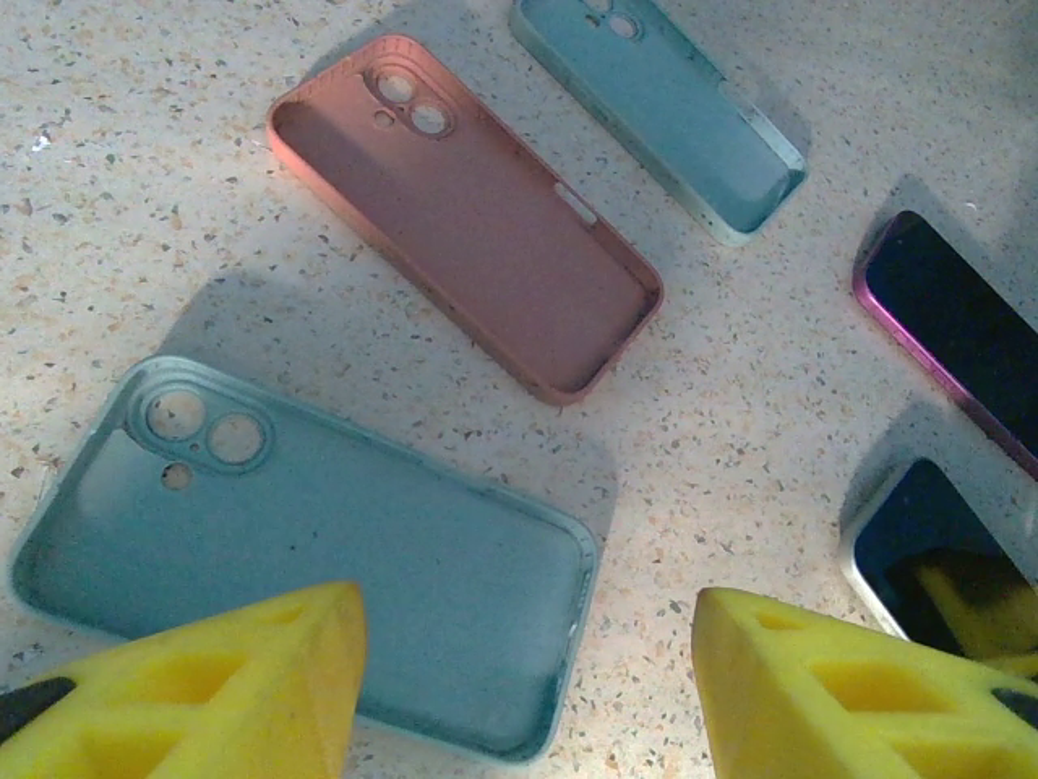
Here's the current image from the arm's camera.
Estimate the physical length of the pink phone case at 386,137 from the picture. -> Approx. 15.1 centimetres.
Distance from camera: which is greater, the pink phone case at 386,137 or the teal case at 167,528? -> The pink phone case.
